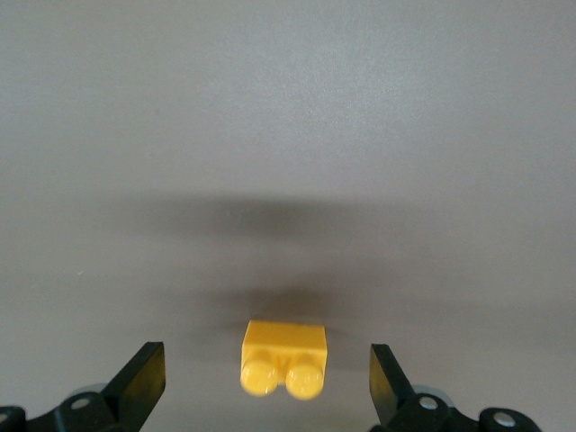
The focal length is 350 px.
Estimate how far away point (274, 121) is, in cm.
25.4
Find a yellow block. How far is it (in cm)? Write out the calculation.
Position in the image: (283, 353)
Edge pixels: (242, 357), (325, 363)
Span in pixels = sqrt((325 - 242)^2 + (363 - 357)^2) = 83 px
Real span: about 6.0 cm
Distance = focal length * real span / span in pixels = 350 * 6.0 / 83 = 25.3 cm
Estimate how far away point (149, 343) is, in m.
0.145
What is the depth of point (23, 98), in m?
0.253
